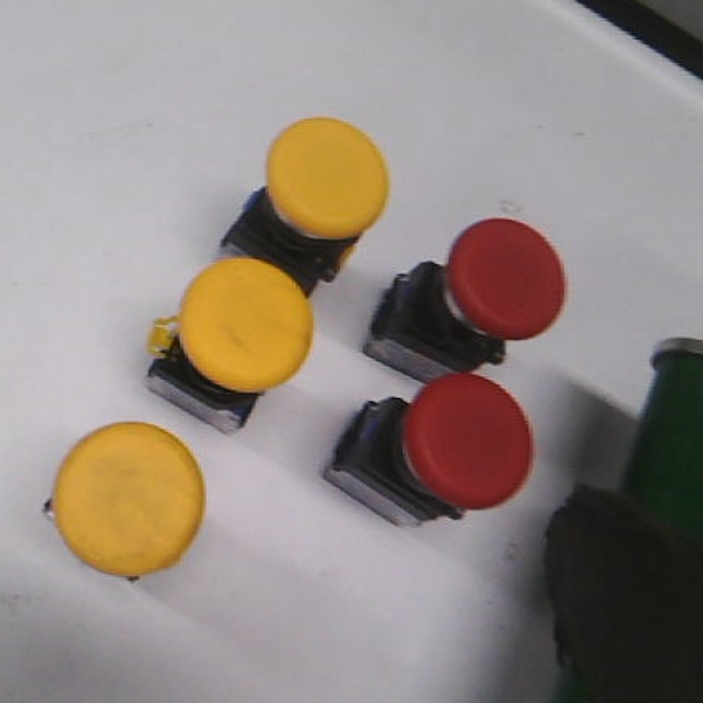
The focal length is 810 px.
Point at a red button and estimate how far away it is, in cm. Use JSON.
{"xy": [467, 436], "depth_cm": 22.7}
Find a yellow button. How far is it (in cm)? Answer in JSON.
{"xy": [131, 487], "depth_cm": 20.2}
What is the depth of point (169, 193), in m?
0.305
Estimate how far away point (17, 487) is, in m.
0.266
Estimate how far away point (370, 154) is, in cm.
24.4
